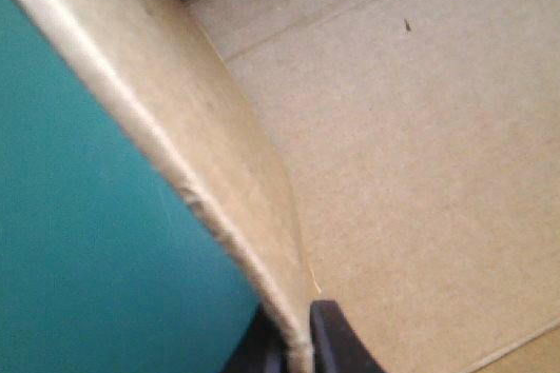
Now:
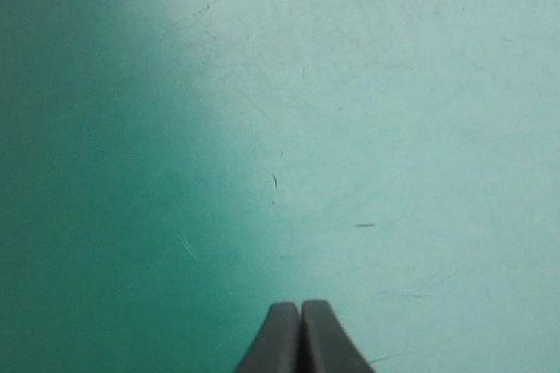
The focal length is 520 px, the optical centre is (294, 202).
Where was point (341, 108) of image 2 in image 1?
out of view
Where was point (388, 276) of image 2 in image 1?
out of view
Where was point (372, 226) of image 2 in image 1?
out of view
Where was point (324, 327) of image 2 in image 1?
on the gripper
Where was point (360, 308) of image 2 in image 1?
out of view
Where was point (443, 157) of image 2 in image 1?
out of view
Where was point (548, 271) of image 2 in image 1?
out of view
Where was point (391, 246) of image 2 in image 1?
out of view
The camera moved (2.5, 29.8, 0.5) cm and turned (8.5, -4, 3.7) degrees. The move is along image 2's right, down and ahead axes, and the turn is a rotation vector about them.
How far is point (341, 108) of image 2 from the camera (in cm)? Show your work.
In image 1: out of view, so can't triangulate
Depth by eye ≈ 26.9 cm
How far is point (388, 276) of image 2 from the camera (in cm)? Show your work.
In image 1: out of view, so can't triangulate
Depth by eye ≈ 23.5 cm
